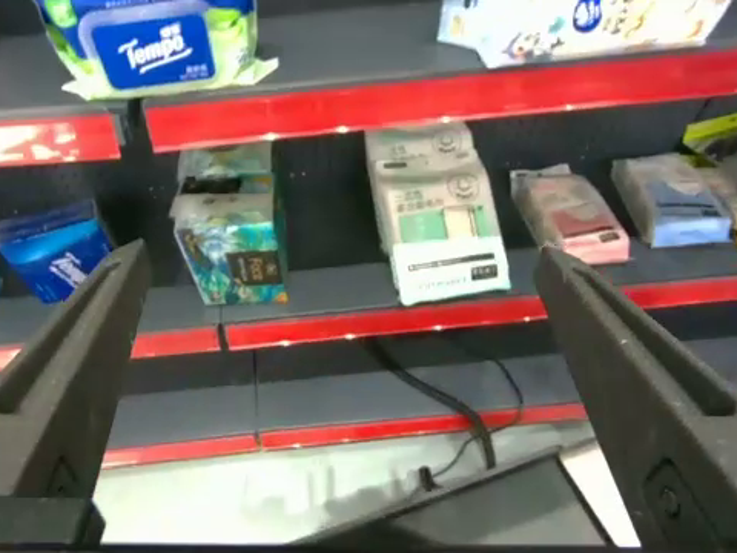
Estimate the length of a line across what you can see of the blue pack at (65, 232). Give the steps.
True span: about 15.7 cm
Edges: (17, 272), (95, 208)
Span in the image = sqrt((95 - 17)^2 + (272 - 208)^2) = 101 px
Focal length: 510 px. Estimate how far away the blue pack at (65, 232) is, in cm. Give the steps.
Depth = focal length * true span / span in the image = 510 * 15.7 / 101 = 79.3 cm
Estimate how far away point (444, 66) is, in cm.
46.4
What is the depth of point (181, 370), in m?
1.173
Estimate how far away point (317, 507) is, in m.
1.105
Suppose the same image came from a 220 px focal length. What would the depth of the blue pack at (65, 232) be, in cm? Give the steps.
Depth = focal length * true span / span in the image = 220 * 15.7 / 101 = 34.2 cm
